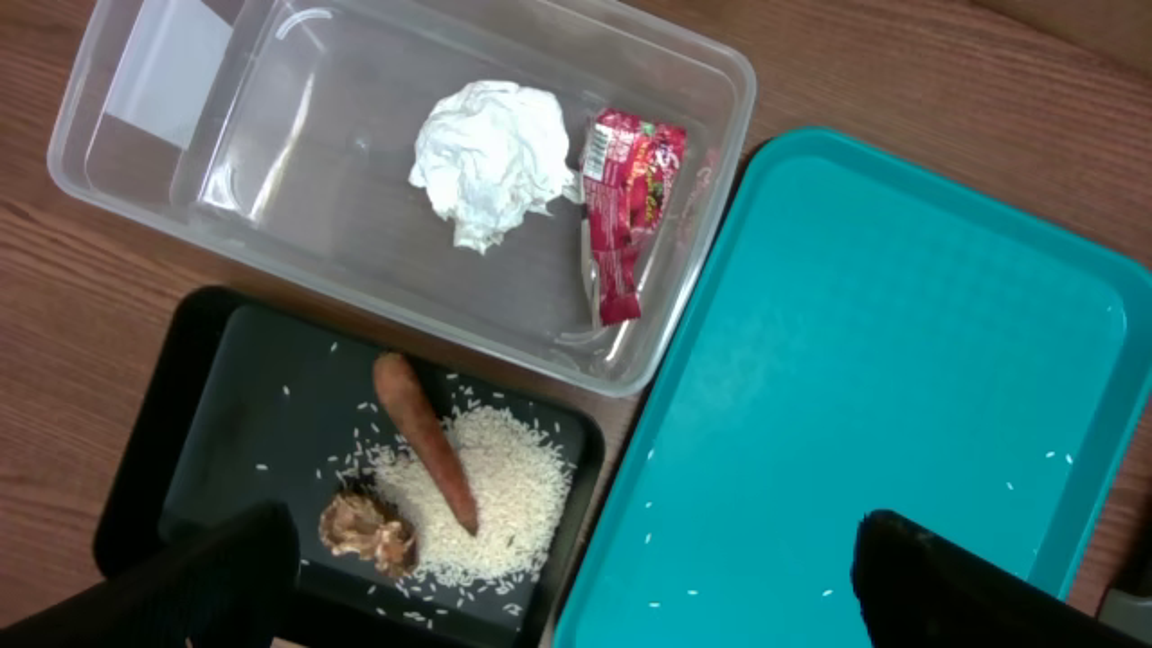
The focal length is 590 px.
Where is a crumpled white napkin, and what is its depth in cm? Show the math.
Location: (488, 159)
Opposite edges: (429, 195), (562, 120)
Apparent span = √((562 − 429)² + (195 − 120)²) = 153 px
Actual span ≈ 9.2 cm
Distance from the camera = focal length × actual span ÷ apparent span = 590 × 9.2 ÷ 153 = 35.5 cm
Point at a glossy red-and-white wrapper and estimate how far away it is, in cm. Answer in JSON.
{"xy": [629, 202], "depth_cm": 37.2}
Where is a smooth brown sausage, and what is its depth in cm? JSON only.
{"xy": [427, 441], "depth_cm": 36.3}
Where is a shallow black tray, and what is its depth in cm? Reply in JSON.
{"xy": [200, 414], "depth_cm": 38.1}
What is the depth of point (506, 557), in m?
0.38
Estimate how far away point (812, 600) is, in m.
0.39
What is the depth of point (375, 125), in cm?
38.5
